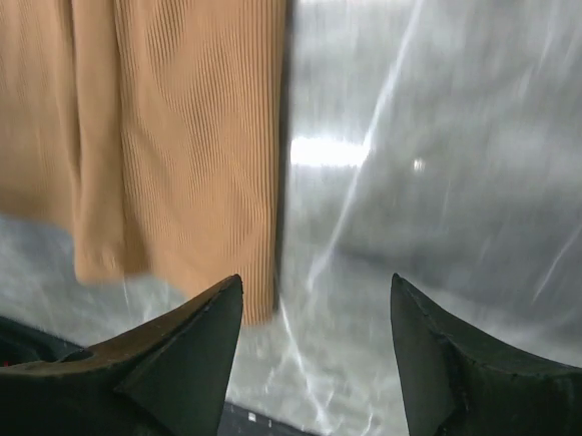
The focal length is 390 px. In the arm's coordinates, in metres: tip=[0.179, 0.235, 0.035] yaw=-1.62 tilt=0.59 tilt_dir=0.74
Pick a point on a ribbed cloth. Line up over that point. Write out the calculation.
Ribbed cloth: pixel (138, 104)
Going straight down, the gripper lands at: (341, 258)
Gap right in the picture: about -0.102 m
Gap up in the picture: about 0.058 m
Picture right, in the arm's axes = (cos(yaw), sin(yaw)) = (cos(-1.62), sin(-1.62)) = (-0.049, -0.999)
Picture up, in the arm's axes = (-sin(yaw), cos(yaw)) = (0.999, -0.049)
Move = gap right * picture right + gap up * picture up = -0.102 * (-0.049, -0.999) + 0.058 * (0.999, -0.049) = (0.063, 0.099) m
Goal = tip + move = (0.179, 0.235) + (0.063, 0.099) = (0.242, 0.334) m
Length of the move = sqrt(0.063^2 + 0.099^2) = 0.117 m
Lined up before the move (within 0.02 m)? 0.117 >= 0.02, so no
